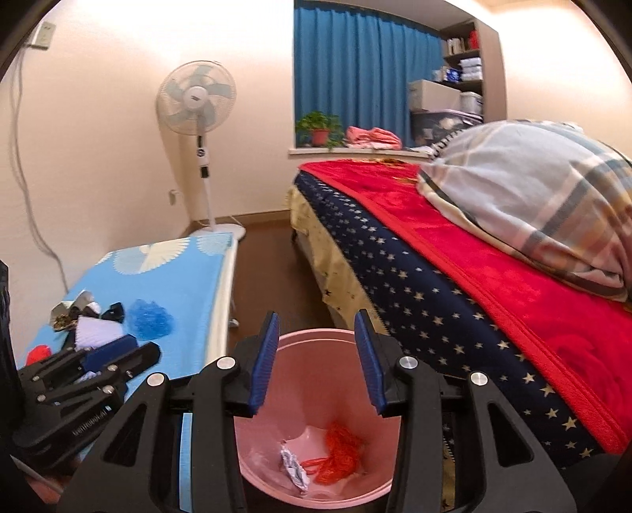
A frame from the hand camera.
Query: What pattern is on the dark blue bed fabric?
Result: It has a pattern of small, light-coloured stars.
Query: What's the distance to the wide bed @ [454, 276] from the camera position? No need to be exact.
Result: Maybe 23 cm.
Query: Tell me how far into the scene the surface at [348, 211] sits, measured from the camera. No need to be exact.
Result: The depth is 48 cm.
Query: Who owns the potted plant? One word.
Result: Unknown
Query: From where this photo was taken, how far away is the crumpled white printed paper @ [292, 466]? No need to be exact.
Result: Estimated at 31 cm.
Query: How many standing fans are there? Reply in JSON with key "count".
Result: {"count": 1}
